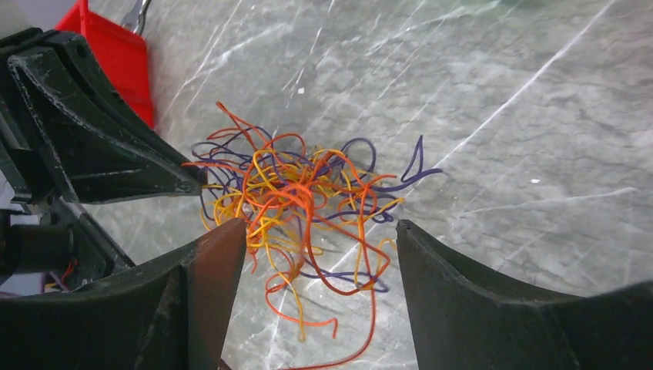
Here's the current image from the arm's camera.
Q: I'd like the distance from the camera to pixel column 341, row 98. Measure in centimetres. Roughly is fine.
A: 28 centimetres.
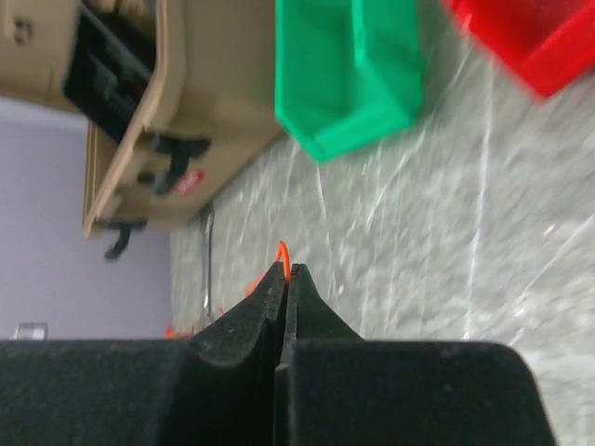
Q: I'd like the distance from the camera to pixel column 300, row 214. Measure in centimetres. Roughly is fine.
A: 47 centimetres.
